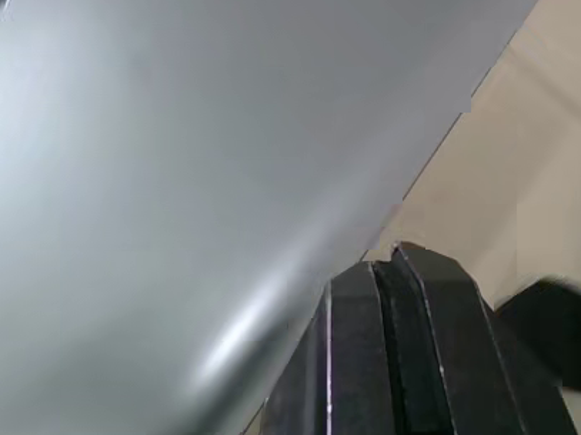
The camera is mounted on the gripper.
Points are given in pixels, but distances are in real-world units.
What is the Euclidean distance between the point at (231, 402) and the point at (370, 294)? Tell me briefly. Just about 3.3 cm.
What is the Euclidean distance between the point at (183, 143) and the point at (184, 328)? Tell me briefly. Just about 3.5 cm.
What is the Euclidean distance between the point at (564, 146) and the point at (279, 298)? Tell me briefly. Just about 12.6 cm.
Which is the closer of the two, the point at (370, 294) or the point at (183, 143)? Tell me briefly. Closer: the point at (370, 294)
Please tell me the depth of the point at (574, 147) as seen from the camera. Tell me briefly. Around 18.0 cm.
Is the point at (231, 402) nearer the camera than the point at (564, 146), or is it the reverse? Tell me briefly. I'd say the point at (231, 402).
